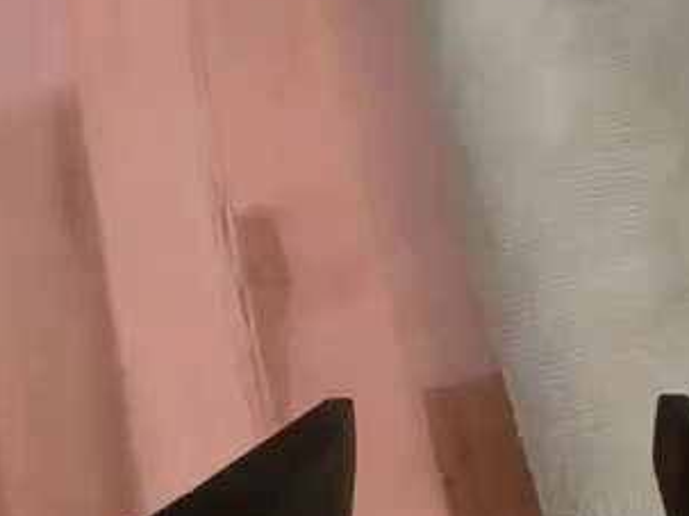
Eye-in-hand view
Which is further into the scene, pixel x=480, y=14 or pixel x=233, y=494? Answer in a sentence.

It's pixel x=480, y=14.

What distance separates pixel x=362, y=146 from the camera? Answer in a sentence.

It's about 0.223 metres away.

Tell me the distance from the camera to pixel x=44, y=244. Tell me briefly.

Maybe 0.252 metres.

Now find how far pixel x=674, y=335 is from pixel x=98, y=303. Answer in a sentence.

That's roughly 0.172 metres.

